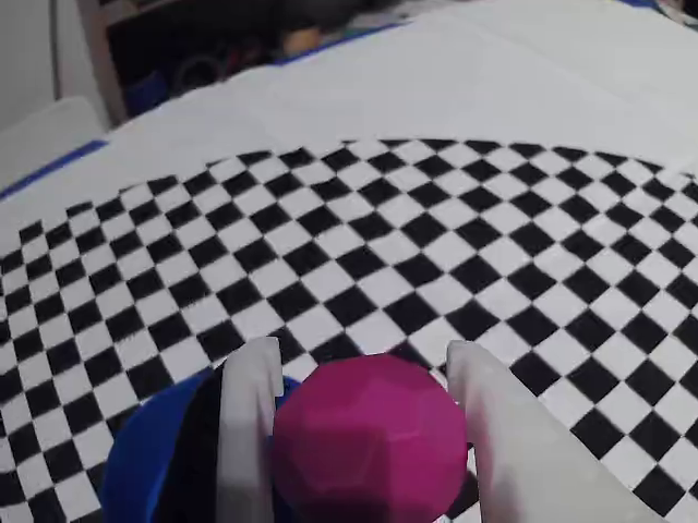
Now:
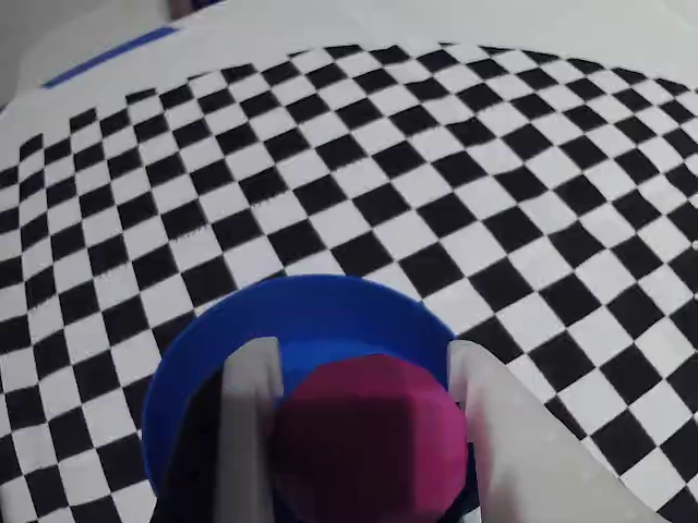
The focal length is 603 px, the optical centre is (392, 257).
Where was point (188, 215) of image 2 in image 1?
[127, 319]
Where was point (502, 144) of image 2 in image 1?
[400, 234]
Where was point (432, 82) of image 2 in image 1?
[336, 181]
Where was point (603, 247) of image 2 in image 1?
[499, 320]
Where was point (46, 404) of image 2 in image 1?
[22, 487]
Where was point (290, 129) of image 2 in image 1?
[210, 236]
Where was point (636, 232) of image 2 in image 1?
[531, 302]
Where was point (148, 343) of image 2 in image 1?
[103, 433]
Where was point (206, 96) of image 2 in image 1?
[136, 208]
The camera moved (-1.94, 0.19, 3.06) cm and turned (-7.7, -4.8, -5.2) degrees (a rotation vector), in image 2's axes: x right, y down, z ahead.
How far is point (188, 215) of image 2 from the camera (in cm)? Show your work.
Match in image 1: (127, 319)
Lens distortion: too large to triangulate
Estimated depth ≈ 26.5 cm
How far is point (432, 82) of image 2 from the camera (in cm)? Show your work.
Match in image 1: (336, 181)
Lens distortion: too large to triangulate
Estimated depth ≈ 31.8 cm
